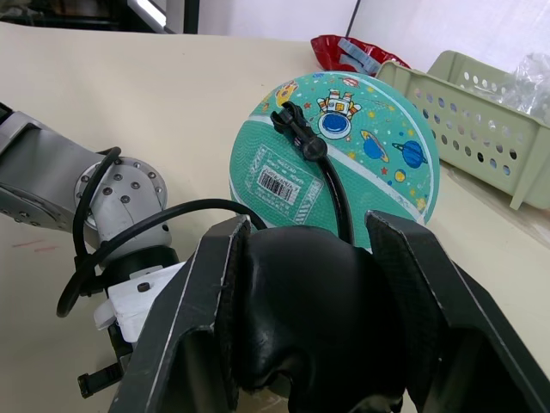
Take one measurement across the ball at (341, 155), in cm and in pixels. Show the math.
Actual span: about 15.1 cm
Edge pixels: (238, 133), (438, 177)
Span in pixels = sqrt((438 - 238)^2 + (177 - 133)^2) = 205 px
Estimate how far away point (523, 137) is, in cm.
42.1
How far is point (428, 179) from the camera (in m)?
0.230
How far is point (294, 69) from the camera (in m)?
0.698
